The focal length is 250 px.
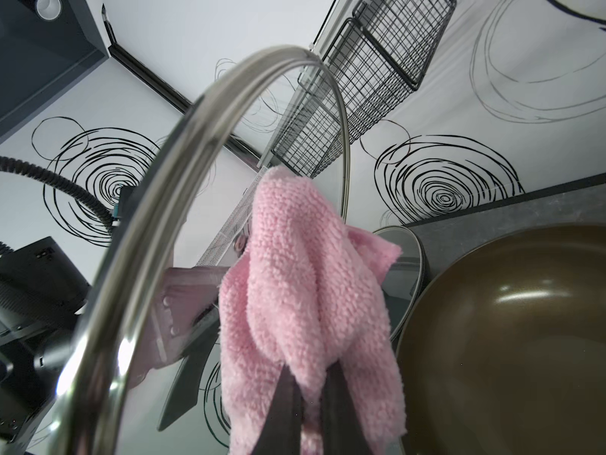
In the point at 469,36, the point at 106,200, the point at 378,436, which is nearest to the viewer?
the point at 378,436

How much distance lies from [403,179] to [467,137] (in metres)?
0.183

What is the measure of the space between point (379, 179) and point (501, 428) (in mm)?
512

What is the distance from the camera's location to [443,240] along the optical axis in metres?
0.533

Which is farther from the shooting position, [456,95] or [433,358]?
[456,95]

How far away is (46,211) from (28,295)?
25.78 inches

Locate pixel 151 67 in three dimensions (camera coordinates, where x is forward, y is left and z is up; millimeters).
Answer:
(813, 475, 469)

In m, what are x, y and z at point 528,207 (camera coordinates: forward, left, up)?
(0.411, -0.378, 0.031)

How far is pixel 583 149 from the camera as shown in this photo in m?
0.360

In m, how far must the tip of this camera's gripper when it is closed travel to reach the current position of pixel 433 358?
0.347

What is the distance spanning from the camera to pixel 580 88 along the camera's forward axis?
316 mm

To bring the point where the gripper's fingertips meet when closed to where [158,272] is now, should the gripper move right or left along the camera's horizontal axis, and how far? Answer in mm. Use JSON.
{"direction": "left", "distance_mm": 43}

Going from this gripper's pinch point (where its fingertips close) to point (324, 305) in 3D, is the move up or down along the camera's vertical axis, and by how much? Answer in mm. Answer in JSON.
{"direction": "up", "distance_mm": 25}

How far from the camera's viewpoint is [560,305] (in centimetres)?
28.0

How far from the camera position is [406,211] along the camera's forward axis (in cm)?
69.1

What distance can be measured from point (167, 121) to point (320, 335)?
920 millimetres

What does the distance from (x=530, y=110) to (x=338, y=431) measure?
49.4cm

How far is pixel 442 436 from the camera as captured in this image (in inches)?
11.87

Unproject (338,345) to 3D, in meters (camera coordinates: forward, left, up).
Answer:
(0.083, -0.012, -0.036)

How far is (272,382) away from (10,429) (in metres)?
0.273

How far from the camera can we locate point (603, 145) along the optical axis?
34.2 centimetres

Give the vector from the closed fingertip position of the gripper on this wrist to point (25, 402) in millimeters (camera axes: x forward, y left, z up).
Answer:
(125, 235, -86)

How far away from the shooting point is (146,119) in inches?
31.37

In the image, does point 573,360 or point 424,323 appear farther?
point 424,323

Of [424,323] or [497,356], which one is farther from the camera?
[424,323]

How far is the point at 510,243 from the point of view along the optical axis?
31.3 centimetres

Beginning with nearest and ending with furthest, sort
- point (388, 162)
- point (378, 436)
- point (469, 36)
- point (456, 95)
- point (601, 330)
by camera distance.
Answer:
point (378, 436), point (601, 330), point (469, 36), point (456, 95), point (388, 162)
